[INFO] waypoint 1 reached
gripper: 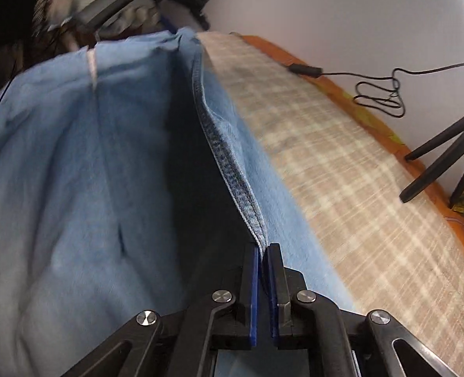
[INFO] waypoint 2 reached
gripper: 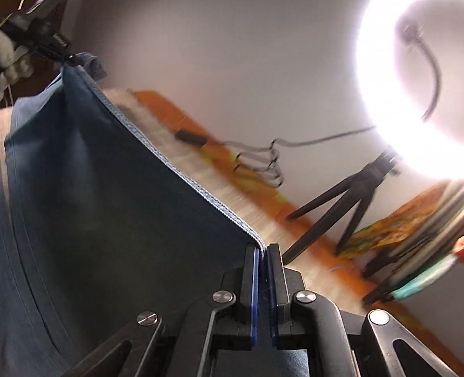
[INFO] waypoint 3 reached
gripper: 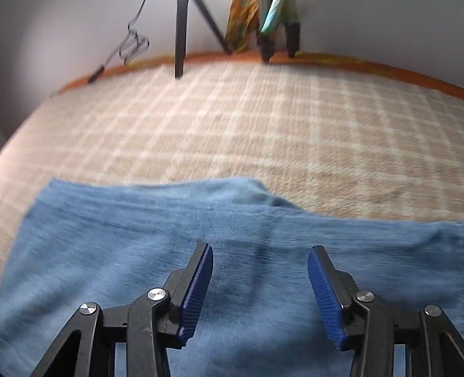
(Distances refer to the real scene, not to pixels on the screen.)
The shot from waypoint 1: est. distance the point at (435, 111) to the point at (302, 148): 0.247 meters
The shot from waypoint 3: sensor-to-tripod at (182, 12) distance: 0.329 meters
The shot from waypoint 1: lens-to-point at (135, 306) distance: 0.138 meters
